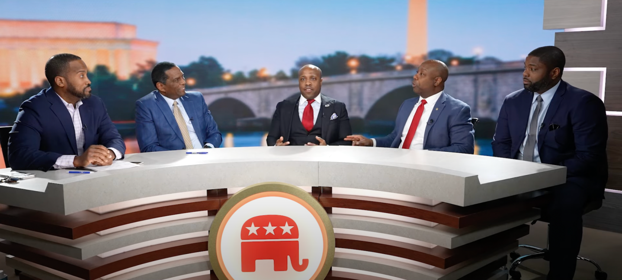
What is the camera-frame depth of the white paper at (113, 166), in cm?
204.3
